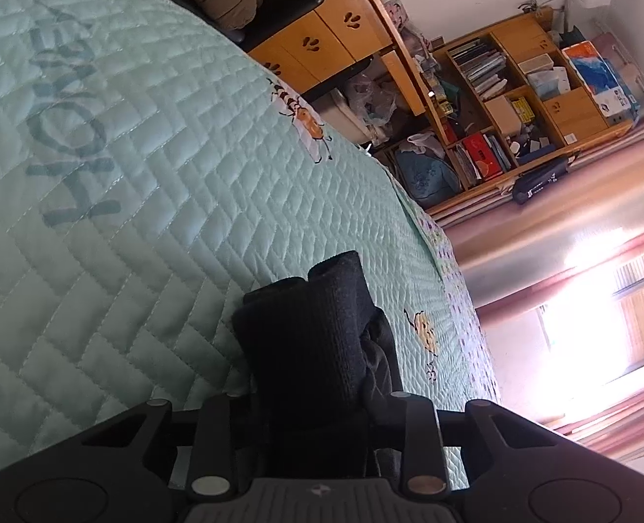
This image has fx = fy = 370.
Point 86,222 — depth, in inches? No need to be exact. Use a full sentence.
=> Looking through the camera, point 86,222 is about 4 inches away.
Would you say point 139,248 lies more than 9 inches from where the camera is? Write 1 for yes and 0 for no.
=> 0
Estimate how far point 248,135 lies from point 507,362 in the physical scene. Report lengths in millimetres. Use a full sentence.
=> The direct distance between point 507,362 and point 248,135 works out to 2468 millimetres.
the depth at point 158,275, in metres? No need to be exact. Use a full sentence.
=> Point 158,275 sits 0.14 metres from the camera.
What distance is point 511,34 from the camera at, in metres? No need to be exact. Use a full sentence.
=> Point 511,34 sits 1.80 metres from the camera.
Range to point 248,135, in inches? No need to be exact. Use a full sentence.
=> The distance between the lens and point 248,135 is 10 inches.
